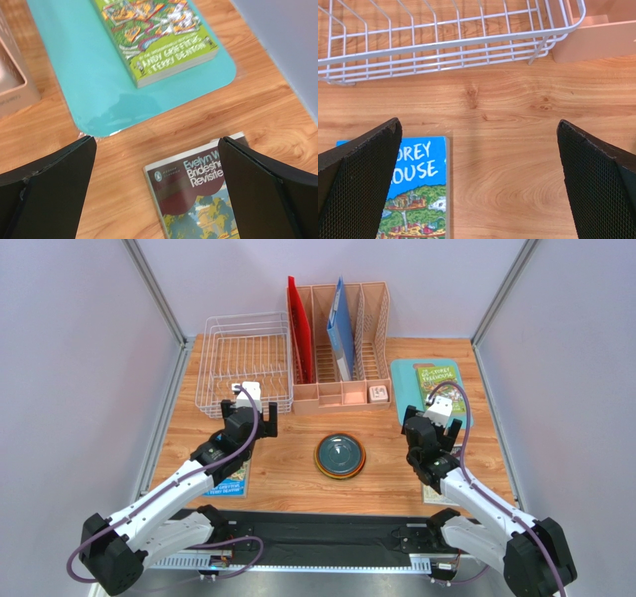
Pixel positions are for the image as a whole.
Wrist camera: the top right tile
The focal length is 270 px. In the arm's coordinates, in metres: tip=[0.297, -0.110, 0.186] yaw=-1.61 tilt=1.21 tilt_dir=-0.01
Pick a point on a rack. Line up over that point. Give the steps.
Rack: pixel (436, 46)
Spot straight below the gripper: (488, 157)
Gap right in the picture ~ -0.041 m
Gap up in the picture ~ 0.082 m
Picture right, in the arm's axes = (cos(yaw), sin(yaw)) = (cos(-1.61), sin(-1.61)) = (-0.039, -0.999)
Picture up, in the arm's axes = (-sin(yaw), cos(yaw)) = (0.999, -0.039)
Move = gap right * picture right + gap up * picture up = -0.041 * (-0.039, -0.999) + 0.082 * (0.999, -0.039) = (0.084, 0.038) m
Goal = tip + move = (0.297, -0.110) + (0.084, 0.038) = (0.381, -0.072) m
Distance to move = sqrt(0.084**2 + 0.038**2) = 0.092 m
Lined up before moving (within 0.02 m)? 0.092 >= 0.02, so no
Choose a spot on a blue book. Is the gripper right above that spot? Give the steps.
Blue book: pixel (420, 189)
Spot straight below the gripper: (488, 157)
Gap right in the picture ~ -0.072 m
Gap up in the picture ~ -0.037 m
Picture right, in the arm's axes = (cos(yaw), sin(yaw)) = (cos(-1.61), sin(-1.61)) = (-0.039, -0.999)
Picture up, in the arm's axes = (-sin(yaw), cos(yaw)) = (0.999, -0.039)
Move = gap right * picture right + gap up * picture up = -0.072 * (-0.039, -0.999) + (-0.037) * (0.999, -0.039) = (-0.034, 0.073) m
Goal = tip + move = (0.297, -0.110) + (-0.034, 0.073) = (0.263, -0.037) m
Distance to move = sqrt((-0.034)**2 + 0.073**2) = 0.081 m
Lined up (within 0.02 m)? 0.081 >= 0.02, so no
